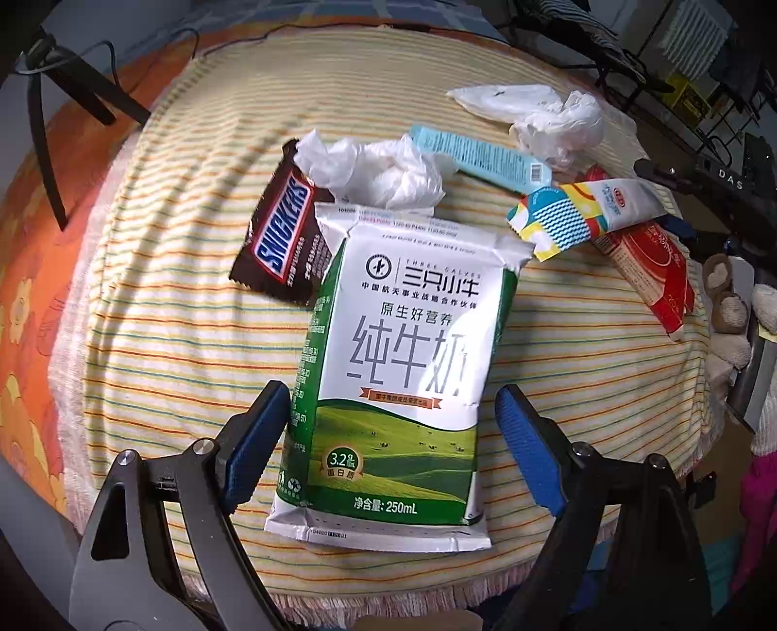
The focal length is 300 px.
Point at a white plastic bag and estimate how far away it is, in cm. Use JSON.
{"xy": [544, 112], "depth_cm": 16.1}
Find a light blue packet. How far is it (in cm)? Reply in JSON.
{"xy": [481, 156], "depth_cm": 17.3}
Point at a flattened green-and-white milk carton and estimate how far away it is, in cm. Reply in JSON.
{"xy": [403, 369], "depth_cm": 10.4}
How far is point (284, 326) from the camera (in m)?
0.132
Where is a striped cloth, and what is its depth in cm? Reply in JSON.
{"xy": [160, 340], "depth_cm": 11.8}
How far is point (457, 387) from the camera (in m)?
0.100
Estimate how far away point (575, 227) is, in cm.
14.4
